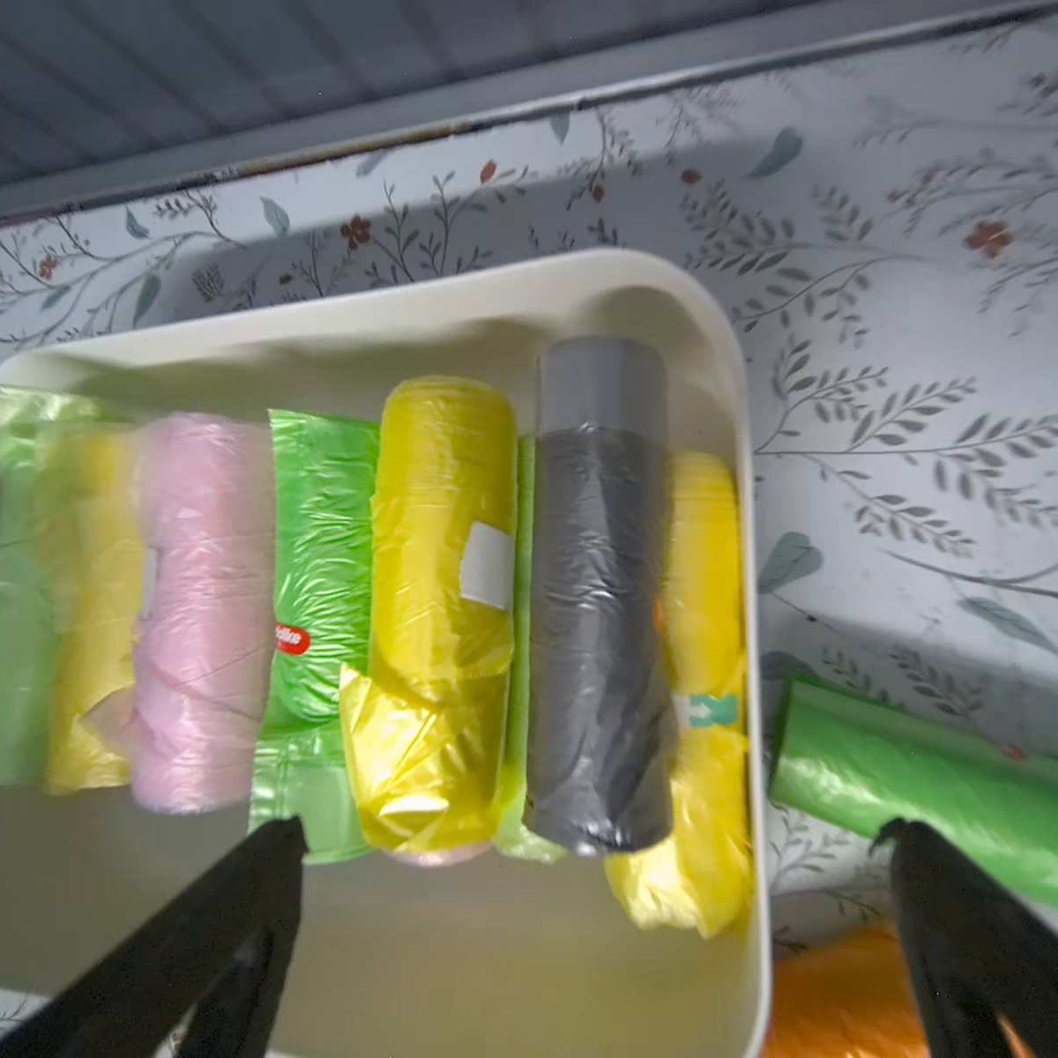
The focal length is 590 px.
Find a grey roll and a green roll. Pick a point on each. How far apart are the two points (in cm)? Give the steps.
Grey roll: pixel (600, 642), depth ≈ 17.4 cm
Green roll: pixel (1045, 843), depth ≈ 18.4 cm
Offset in the image plane ≈ 15.1 cm
Depth offset = 18.4 - 17.4 = 1.0 cm
Total distance = sqrt(offset in the image plane^2 + depth offset^2) = sqrt(15.1^2 + 1.0^2) = 15.1 cm
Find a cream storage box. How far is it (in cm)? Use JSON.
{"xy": [367, 316], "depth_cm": 23.3}
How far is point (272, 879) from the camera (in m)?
0.088
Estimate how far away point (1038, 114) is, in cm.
23.3
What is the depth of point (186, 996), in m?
0.070
